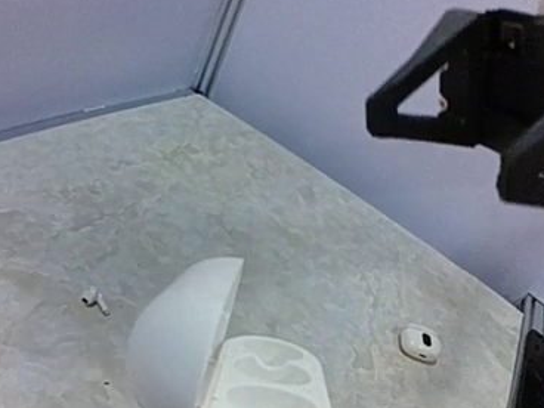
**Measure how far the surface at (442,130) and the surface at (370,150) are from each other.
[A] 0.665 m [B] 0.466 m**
A

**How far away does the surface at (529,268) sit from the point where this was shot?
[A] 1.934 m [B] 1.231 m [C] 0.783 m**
C

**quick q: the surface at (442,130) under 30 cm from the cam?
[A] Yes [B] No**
A

